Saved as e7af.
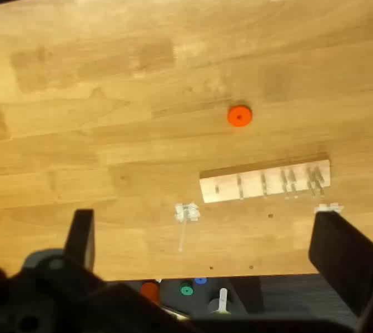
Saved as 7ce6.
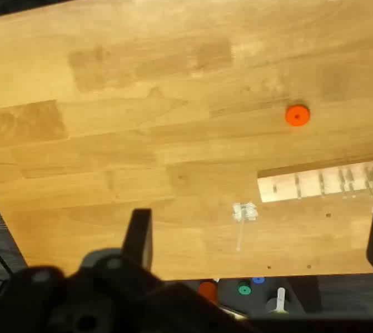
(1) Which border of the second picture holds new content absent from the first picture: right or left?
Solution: left
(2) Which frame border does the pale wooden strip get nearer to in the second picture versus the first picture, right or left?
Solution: right
